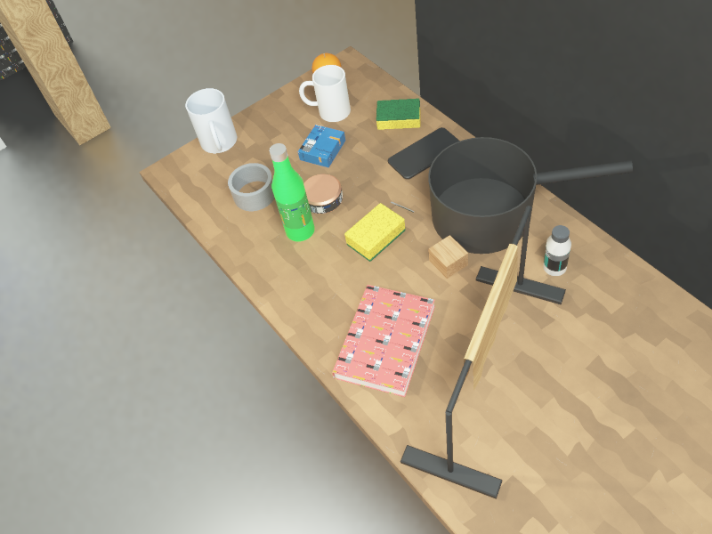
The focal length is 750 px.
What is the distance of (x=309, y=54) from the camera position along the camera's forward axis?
9.281 ft

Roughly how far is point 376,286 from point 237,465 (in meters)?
0.754

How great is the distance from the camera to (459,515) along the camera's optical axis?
115.8 centimetres

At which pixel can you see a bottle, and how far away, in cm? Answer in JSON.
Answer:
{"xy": [290, 197], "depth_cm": 140.1}

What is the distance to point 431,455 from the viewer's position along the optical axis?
1207 mm

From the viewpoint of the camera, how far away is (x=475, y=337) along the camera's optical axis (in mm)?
1072

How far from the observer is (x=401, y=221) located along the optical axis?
146.4 centimetres

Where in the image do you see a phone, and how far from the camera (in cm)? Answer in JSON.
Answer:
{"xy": [421, 153], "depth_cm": 160.1}

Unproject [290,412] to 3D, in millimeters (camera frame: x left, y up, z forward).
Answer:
(172, -382, 1977)

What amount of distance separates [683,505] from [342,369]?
1.883 feet

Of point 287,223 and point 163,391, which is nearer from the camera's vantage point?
point 287,223

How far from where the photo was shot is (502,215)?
53.12 inches

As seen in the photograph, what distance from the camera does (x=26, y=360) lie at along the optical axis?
2.169m

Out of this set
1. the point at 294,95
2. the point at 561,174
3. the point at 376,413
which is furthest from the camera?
the point at 294,95

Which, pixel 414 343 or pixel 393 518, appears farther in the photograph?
pixel 393 518

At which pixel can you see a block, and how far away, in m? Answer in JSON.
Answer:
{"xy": [448, 256], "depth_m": 1.399}

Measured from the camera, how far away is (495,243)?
141.5 centimetres

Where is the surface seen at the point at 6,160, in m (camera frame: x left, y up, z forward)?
(1.242, 0.378, 2.677)

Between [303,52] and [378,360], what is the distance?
5.996ft

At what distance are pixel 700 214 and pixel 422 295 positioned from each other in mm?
608
